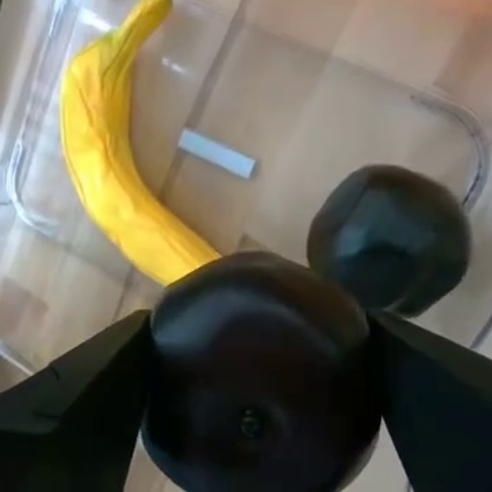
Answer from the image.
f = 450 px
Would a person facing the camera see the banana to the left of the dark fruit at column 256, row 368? No
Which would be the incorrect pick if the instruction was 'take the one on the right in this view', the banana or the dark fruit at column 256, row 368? The banana
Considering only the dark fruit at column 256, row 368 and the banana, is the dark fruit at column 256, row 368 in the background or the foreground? The foreground
